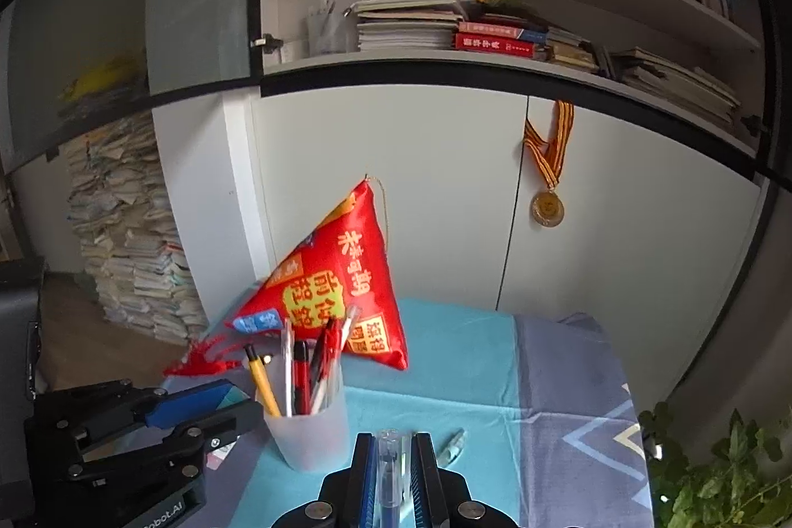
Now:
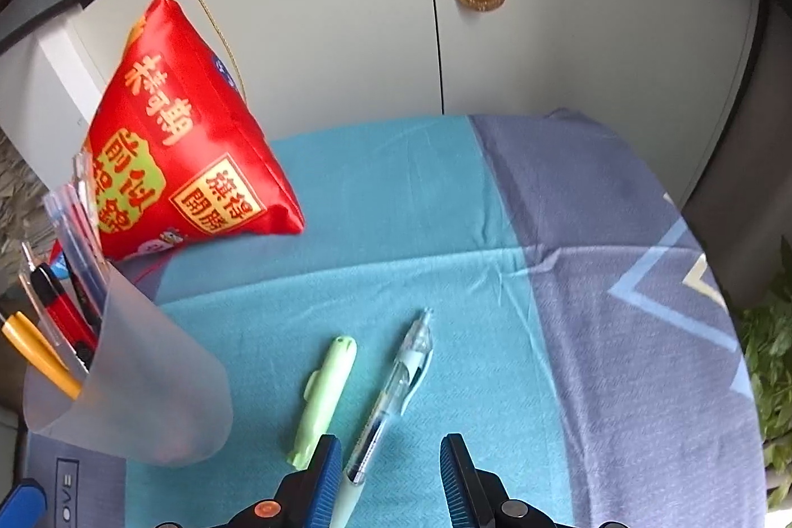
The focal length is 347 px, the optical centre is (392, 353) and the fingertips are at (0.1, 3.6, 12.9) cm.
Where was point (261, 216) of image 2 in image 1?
[386, 354]
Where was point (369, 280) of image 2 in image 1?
[437, 407]
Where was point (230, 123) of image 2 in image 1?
[386, 294]
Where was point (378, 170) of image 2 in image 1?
[452, 343]
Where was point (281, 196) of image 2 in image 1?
[400, 347]
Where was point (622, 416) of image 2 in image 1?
[553, 499]
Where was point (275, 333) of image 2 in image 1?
[384, 421]
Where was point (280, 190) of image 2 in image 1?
[401, 343]
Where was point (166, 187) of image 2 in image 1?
[343, 317]
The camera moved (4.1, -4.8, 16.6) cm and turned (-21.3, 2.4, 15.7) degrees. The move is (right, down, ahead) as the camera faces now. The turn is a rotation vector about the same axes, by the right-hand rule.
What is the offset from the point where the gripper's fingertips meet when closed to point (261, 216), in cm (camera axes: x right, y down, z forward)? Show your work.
Match in image 1: (386, 354)
Lens distortion: too large to triangulate
Estimated depth: about 19.5 cm
Right of the camera: about -8.2 cm
Down from the camera: about -8.7 cm
From the fingertips = (right, down, depth) - fingertips = (-8.2, -8.7, 19.5) - (0.1, 3.6, 12.9) = (-8.3, -12.3, 6.6) cm
Between the fingers? no
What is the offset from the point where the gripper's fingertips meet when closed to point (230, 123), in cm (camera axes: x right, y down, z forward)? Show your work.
Match in image 1: (386, 294)
Lens distortion: too large to triangulate
Estimated depth: about 15.9 cm
Right of the camera: about -9.8 cm
Down from the camera: about -14.0 cm
From the fingertips = (right, down, depth) - fingertips = (-9.8, -14.0, 15.9) - (0.1, 3.6, 12.9) = (-9.9, -17.6, 3.0) cm
Between the fingers? no
